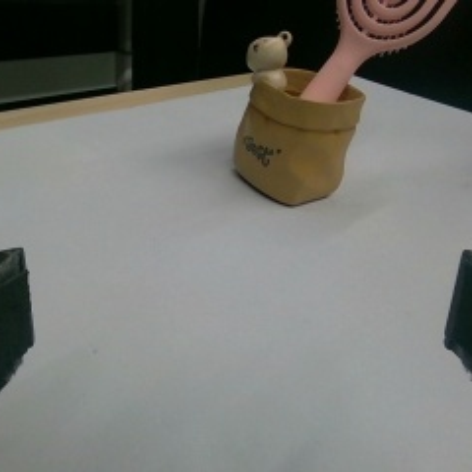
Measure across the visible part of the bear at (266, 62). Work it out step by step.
True size ≈ 3.0 cm
Opposite edges: (264, 82), (270, 35)
Apparent size = √((270 − 264)² + (82 − 35)²) = 47 px
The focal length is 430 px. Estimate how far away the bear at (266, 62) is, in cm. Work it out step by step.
Distance from the camera = focal length × true size / apparent size = 430 × 3.0 / 47 = 27.4 cm
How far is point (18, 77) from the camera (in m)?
1.638
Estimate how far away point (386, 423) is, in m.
0.177
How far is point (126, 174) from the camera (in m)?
0.327
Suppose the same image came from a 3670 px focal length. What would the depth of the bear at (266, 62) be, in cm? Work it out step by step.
Distance from the camera = focal length × true size / apparent size = 3670 × 3.0 / 47 = 234.3 cm
